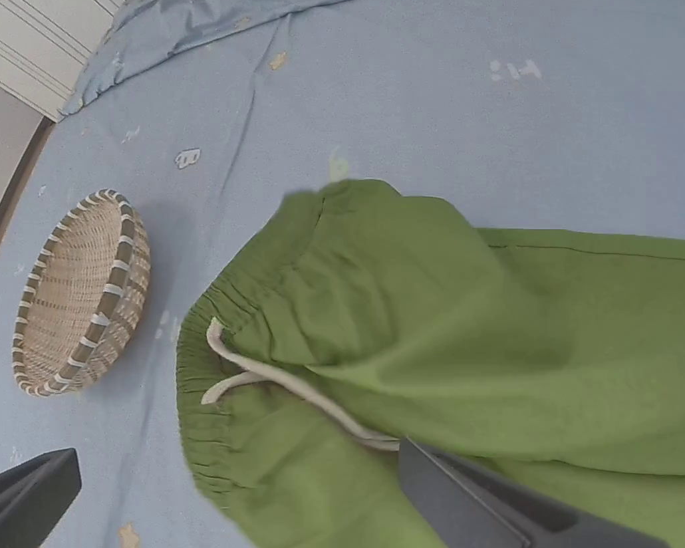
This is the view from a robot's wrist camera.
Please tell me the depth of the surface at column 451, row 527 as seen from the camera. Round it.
Approximately 3 in.
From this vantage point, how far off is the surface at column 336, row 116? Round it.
Approximately 14 in.
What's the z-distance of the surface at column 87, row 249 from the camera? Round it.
Approximately 17 in.
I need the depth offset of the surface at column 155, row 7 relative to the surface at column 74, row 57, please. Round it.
Approximately -21 in.
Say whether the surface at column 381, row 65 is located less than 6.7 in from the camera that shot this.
No.
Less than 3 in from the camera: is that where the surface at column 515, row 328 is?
No.
